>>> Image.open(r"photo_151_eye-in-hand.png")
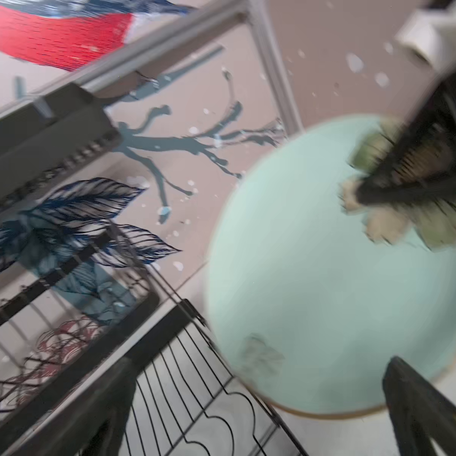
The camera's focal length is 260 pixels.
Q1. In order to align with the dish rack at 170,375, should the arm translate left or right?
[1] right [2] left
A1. 2

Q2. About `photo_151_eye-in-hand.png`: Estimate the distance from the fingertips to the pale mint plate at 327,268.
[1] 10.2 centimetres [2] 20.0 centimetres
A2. 1

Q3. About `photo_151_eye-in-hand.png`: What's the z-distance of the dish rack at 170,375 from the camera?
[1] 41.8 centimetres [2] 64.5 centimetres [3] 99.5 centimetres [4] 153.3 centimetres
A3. 1

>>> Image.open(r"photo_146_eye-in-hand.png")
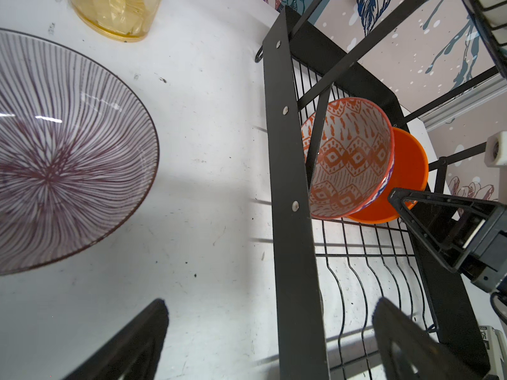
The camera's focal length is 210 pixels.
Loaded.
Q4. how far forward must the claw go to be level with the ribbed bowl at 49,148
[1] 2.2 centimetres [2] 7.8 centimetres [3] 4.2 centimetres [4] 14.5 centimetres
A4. 2

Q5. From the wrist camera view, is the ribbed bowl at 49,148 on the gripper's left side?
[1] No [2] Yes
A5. 2

